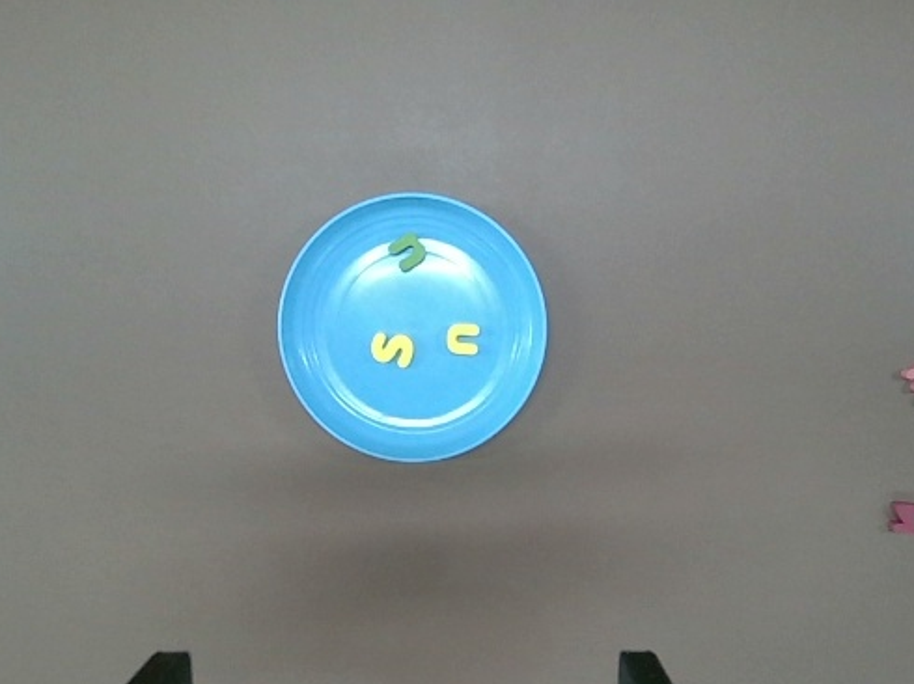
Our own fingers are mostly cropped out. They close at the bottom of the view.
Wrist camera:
**Question:** After going 70cm forward, am I still short of the blue plate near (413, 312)?
A: Yes
B: No
**Answer:** B

**Question:** Which way, up or down in the wrist camera picture, should the jaws move so they point straight at the blue plate?
A: up
B: down
**Answer:** A

